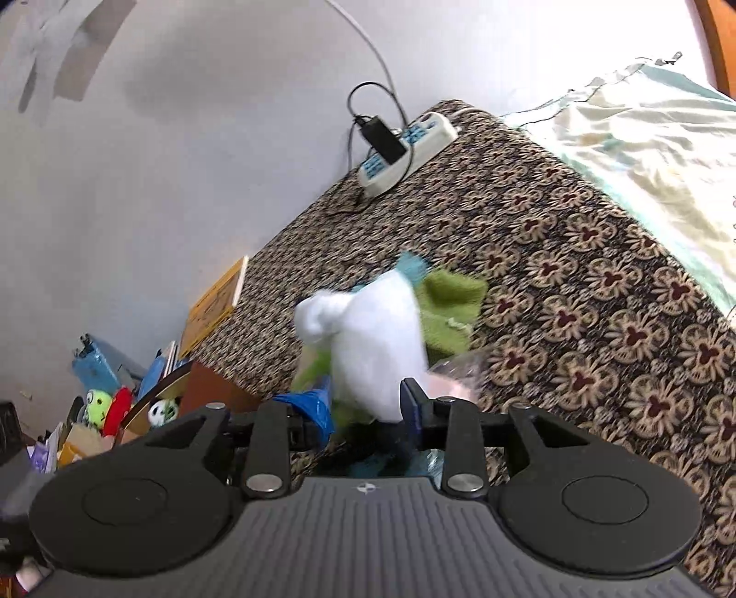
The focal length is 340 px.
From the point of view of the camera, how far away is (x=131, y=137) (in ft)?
1.84

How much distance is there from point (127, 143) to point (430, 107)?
2.194 ft

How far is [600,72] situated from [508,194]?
634mm

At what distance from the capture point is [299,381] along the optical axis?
26.4 cm

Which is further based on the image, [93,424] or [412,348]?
[93,424]

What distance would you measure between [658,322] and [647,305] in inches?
0.64

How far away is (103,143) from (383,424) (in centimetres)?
82.7

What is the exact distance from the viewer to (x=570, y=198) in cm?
27.3

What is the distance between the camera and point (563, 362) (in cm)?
20.5

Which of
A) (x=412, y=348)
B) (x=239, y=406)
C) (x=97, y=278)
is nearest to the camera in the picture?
(x=412, y=348)

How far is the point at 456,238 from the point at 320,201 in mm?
428

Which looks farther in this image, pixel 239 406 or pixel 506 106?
pixel 506 106

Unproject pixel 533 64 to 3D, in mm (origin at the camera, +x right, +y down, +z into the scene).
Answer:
(360, -513, 556)

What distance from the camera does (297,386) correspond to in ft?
0.87

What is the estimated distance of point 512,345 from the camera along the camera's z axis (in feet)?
0.80

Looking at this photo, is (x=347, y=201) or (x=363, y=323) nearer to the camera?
(x=363, y=323)

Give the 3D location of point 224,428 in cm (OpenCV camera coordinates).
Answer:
(-3.7, 3.3, 7.7)

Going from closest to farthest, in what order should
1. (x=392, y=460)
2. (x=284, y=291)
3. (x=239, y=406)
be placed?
1. (x=392, y=460)
2. (x=239, y=406)
3. (x=284, y=291)

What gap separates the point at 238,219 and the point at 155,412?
483mm

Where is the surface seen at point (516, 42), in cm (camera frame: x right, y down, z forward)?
(31.1, -54.3, 52.4)

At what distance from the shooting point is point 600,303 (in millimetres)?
207

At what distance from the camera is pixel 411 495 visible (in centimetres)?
5.3

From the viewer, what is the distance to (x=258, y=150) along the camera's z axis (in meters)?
0.65
